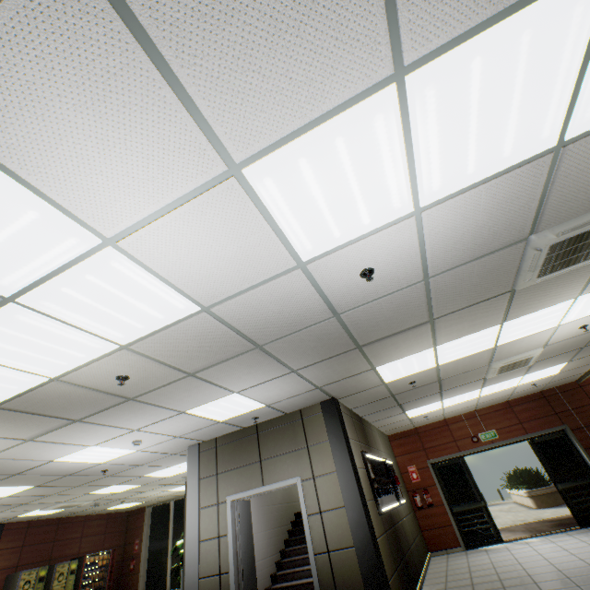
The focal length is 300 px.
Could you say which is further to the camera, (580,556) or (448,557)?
(448,557)

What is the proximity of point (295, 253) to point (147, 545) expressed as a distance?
623 inches

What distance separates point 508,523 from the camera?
14750mm

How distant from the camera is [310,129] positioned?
1658 millimetres

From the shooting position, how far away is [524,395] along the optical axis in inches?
366

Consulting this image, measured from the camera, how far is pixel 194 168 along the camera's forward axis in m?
1.69

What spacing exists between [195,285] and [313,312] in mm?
1258

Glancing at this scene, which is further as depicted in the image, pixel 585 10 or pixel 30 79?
pixel 585 10

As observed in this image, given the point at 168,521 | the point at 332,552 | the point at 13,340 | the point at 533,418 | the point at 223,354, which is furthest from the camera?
the point at 168,521

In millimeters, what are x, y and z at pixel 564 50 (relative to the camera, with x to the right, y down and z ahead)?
(1438, -1305, 1573)

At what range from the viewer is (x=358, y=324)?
354cm

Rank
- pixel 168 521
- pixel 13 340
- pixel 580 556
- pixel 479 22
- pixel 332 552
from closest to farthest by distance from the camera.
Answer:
1. pixel 479 22
2. pixel 13 340
3. pixel 332 552
4. pixel 580 556
5. pixel 168 521

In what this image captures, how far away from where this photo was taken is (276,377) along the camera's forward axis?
4.38m

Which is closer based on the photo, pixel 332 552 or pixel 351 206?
pixel 351 206

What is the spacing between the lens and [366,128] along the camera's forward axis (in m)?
1.70

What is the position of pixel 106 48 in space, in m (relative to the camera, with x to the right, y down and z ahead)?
(-0.79, -1.03, 1.23)

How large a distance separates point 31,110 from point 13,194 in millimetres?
531

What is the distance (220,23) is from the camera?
1235 millimetres

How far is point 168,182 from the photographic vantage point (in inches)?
68.1

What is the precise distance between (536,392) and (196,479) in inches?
401

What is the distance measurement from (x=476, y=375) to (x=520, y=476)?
18.6m

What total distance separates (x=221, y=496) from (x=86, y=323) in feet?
15.6

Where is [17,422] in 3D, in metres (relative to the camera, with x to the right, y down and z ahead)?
(-3.65, 1.68, 3.89)
